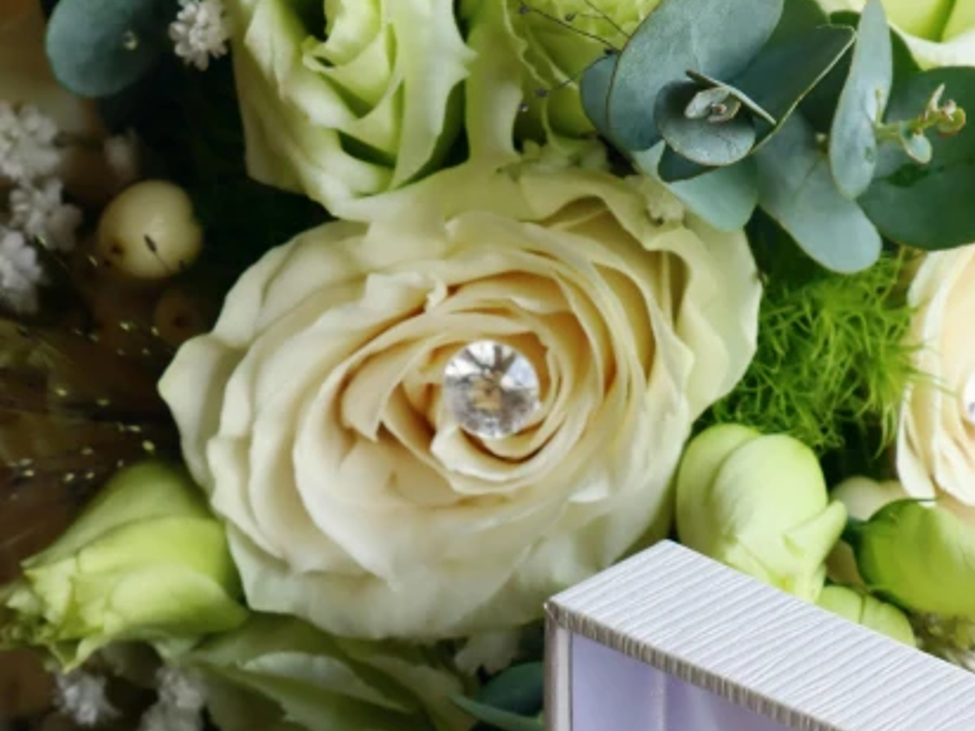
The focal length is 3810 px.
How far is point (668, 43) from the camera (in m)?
0.44
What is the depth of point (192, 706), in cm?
50.1
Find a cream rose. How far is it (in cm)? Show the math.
Location: (389, 427)
Edges: (223, 516), (748, 251)
Size in pixels = sqrt((748 - 223)**2 + (516 - 251)**2) = 588 px
Actual size ~ 7.3 cm
Depth = focal length * actual size / size in pixels = 3810 * 7.3 / 588 = 47.3 cm
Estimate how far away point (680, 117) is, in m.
0.45
